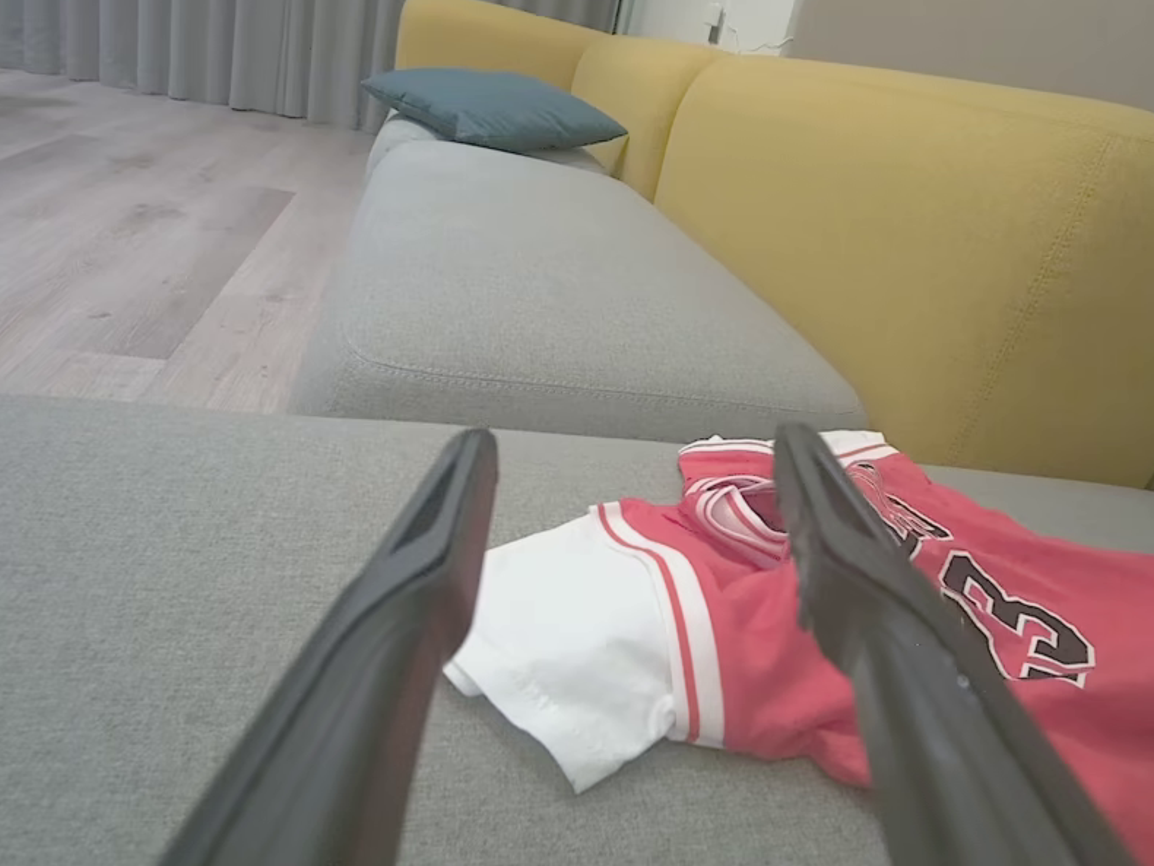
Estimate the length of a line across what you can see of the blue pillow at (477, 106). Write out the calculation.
Physical size ≈ 64.0 cm
Edge pixels: (366, 88), (625, 131)
Size in the image = √((625 − 366)² + (131 − 88)²) = 263 px
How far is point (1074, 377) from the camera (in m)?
0.682
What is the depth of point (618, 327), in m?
0.704
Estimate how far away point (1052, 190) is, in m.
0.640
